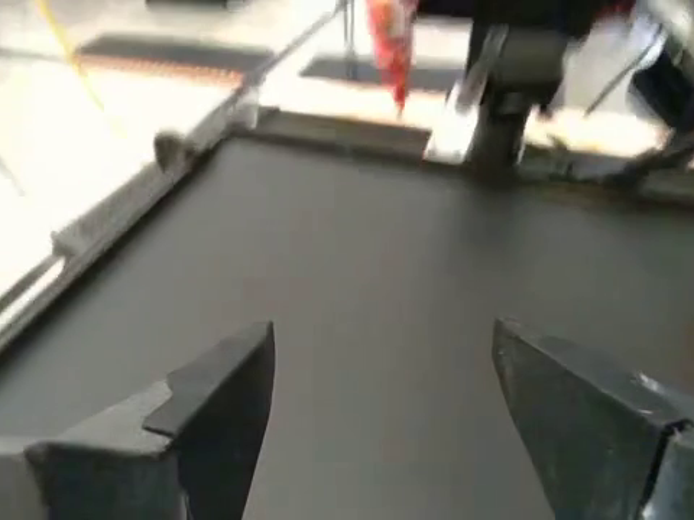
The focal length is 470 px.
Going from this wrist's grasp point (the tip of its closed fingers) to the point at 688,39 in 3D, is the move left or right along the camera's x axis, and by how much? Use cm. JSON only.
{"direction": "right", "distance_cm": 11.1}

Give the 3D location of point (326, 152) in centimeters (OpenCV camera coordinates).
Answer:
(-2.9, -14.7, 64.0)

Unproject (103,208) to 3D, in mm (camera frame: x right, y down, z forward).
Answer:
(-518, -109, 984)

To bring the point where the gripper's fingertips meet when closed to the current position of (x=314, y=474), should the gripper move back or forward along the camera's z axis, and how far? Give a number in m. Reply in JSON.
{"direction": "forward", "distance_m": 0.225}

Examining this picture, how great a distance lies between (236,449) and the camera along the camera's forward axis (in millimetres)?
81

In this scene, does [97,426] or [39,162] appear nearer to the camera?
[97,426]

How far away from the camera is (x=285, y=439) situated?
0.35 metres

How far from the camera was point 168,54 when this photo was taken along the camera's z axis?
3.33 m

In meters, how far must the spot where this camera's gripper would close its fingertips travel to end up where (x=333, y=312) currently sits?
0.33

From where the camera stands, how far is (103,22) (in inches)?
153.08

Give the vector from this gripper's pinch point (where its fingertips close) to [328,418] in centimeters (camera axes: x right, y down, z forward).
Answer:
(-2.3, 10.4, 25.6)

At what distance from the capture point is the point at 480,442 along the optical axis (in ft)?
1.14

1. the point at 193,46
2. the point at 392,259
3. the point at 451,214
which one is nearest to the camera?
the point at 392,259

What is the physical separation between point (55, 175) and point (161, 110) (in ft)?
2.39

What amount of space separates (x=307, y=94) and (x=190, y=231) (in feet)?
1.10

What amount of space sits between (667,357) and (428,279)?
211 millimetres

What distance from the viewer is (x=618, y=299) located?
17.22 inches

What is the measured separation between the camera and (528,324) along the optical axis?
0.42 meters

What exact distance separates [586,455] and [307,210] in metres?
0.50

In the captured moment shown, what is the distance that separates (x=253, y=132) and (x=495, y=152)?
1.087ft

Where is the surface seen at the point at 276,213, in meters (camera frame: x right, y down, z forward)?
(-0.083, -0.055, 0.552)

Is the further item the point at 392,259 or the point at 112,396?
the point at 392,259

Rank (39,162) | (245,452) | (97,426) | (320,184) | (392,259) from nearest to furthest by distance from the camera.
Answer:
(97,426) → (245,452) → (392,259) → (320,184) → (39,162)

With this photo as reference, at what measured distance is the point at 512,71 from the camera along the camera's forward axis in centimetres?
46.8

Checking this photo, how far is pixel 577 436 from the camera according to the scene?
0.07 metres

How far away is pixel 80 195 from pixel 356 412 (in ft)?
7.00
